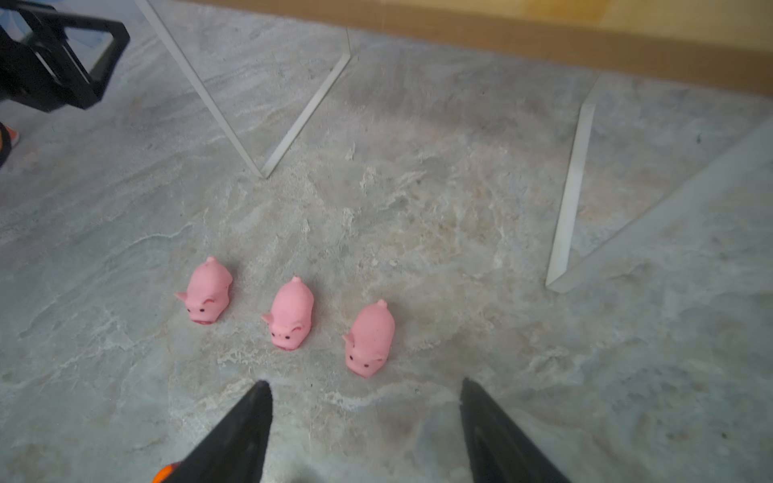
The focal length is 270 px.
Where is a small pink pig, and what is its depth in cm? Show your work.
Location: (205, 299)
Opposite edges: (191, 279), (225, 307)
Span in the image = √((225 − 191)² + (307 − 279)²) = 44 px
Real span ≈ 3.4 cm
Distance = focal length × real span ÷ span in the image = 270 × 3.4 ÷ 44 = 20.9 cm
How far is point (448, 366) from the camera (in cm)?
19.6
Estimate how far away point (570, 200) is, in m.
0.24
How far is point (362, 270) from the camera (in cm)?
23.5
